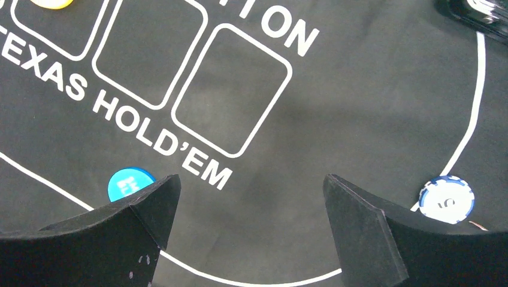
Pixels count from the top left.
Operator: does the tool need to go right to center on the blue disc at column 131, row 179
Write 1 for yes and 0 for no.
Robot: 0
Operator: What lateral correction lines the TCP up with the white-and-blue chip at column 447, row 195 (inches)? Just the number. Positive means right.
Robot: 6.2
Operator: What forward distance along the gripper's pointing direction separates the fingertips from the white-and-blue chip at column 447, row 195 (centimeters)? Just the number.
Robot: 1.9
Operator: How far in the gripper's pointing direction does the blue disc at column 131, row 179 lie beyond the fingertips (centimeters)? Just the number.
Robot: 5.0
